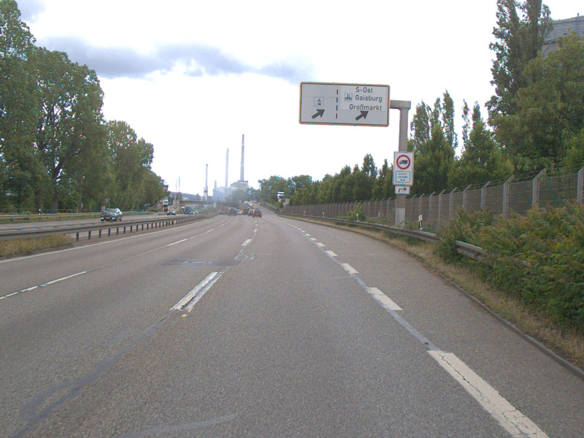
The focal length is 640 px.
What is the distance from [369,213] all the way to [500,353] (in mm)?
41202

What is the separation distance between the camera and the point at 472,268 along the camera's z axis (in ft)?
46.8

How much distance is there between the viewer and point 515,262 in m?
10.1

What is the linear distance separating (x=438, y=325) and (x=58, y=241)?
1971 centimetres

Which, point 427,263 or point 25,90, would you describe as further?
point 25,90

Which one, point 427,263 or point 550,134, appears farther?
point 550,134

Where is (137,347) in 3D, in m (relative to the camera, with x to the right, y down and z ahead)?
(-1.76, 1.39, 7.35)

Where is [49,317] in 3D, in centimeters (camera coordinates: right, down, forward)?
(-342, 132, 917)

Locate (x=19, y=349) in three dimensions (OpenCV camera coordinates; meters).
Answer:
(-3.00, 1.37, 7.17)

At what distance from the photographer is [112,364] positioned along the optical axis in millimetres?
6303

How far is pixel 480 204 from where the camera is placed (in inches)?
719

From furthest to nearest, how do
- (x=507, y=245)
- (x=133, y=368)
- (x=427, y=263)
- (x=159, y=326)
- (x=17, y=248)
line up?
(x=17, y=248) > (x=427, y=263) > (x=507, y=245) > (x=159, y=326) > (x=133, y=368)

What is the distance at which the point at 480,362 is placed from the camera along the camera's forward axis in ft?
21.0

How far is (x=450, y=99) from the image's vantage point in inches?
2836

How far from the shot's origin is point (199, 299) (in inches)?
437

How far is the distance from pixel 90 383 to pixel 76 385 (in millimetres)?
173

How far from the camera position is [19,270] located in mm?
16358

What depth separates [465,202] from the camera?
20107 mm

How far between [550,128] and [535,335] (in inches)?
1675

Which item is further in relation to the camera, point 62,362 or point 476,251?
point 476,251

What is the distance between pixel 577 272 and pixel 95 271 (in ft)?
40.0

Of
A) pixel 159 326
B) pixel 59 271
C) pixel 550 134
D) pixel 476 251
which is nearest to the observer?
pixel 159 326

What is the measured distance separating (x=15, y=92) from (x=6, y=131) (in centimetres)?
550
